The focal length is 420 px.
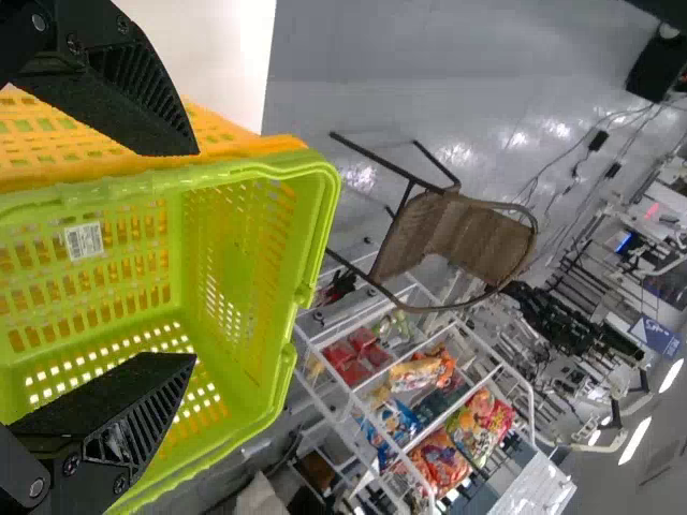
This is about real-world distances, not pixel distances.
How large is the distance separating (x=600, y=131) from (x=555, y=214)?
3.843 ft

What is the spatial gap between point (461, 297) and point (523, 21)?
8.268 feet

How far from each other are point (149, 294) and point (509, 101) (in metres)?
2.386

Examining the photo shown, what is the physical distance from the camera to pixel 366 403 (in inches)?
66.73

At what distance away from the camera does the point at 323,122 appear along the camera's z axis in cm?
157.7

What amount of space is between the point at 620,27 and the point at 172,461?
135.70 inches

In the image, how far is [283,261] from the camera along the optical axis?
13.89 inches

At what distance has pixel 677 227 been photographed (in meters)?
5.995

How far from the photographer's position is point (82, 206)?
183mm

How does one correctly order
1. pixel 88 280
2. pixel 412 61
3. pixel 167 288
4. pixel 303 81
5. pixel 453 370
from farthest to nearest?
pixel 453 370
pixel 412 61
pixel 303 81
pixel 167 288
pixel 88 280

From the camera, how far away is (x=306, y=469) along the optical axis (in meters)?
3.754

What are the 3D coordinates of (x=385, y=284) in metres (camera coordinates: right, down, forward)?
(0.288, 0.210, 2.822)

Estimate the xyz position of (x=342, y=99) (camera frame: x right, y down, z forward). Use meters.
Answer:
(0.001, -0.574, 1.564)

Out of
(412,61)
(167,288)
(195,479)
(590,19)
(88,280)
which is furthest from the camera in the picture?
(195,479)

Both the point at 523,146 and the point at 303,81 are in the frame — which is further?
the point at 523,146

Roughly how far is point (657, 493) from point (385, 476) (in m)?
5.031

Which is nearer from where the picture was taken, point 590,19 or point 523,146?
point 590,19

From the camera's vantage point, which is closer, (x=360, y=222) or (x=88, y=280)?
(x=88, y=280)

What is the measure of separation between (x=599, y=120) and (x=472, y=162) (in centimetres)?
184.1

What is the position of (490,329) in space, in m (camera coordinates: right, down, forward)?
(1.384, 0.720, 3.953)

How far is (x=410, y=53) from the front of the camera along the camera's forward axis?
1.634 m

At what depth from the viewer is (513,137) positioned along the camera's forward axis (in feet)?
8.844

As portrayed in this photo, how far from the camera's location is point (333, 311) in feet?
8.313
